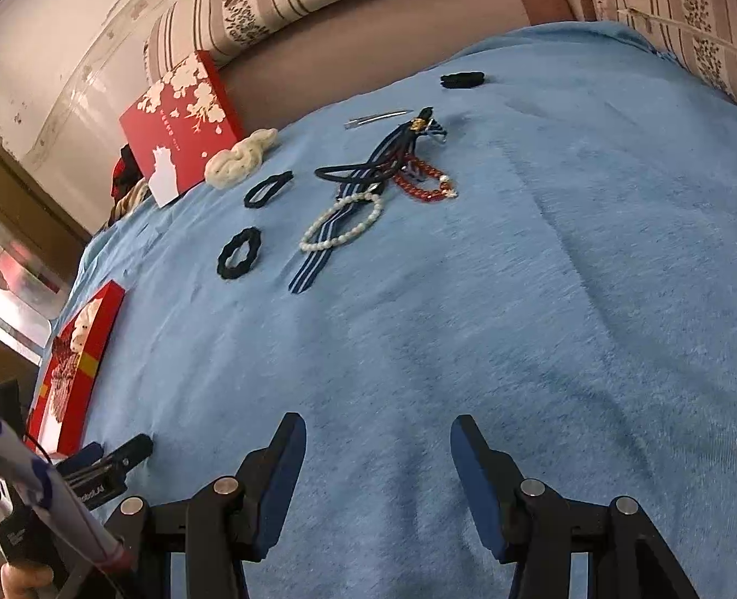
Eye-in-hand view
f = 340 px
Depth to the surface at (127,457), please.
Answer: Estimated at 177 mm.
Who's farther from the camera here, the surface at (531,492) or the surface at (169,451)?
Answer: My answer is the surface at (169,451).
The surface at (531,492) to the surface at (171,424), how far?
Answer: Around 242 mm, point to point.
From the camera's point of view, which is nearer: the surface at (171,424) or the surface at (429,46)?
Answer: Going with the surface at (171,424).
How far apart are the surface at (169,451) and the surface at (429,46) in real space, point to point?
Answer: They're about 643 mm apart.
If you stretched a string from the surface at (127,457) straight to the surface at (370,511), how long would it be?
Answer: I get 186 mm.
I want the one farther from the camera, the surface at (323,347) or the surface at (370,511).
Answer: The surface at (323,347) lies farther out.
